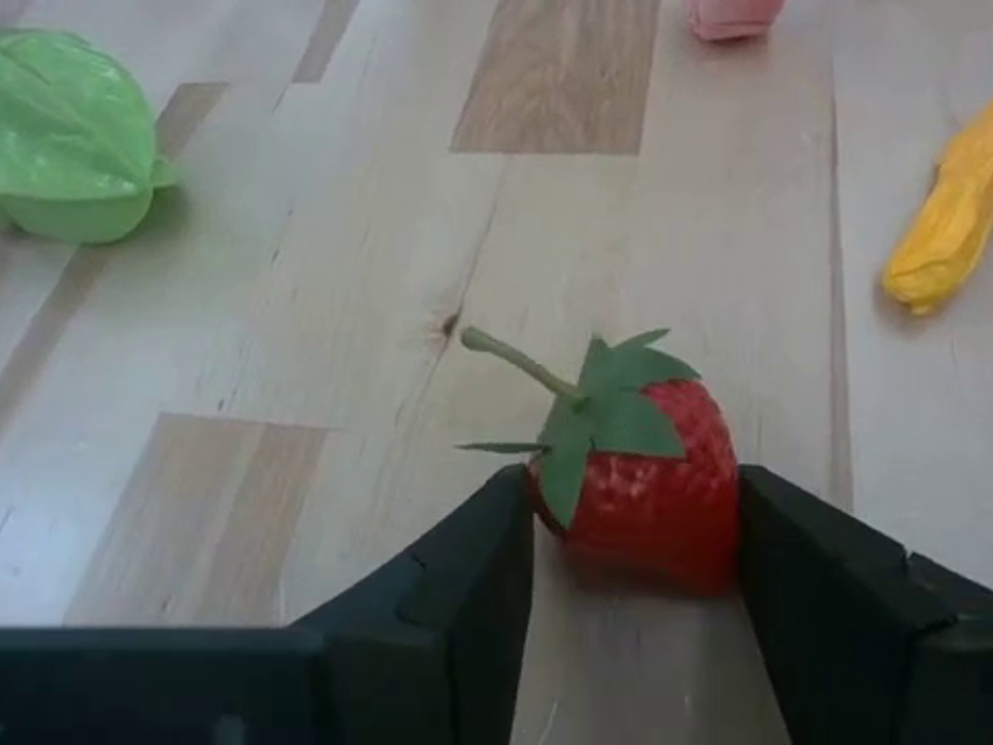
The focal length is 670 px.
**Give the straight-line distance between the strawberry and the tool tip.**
1.8 cm

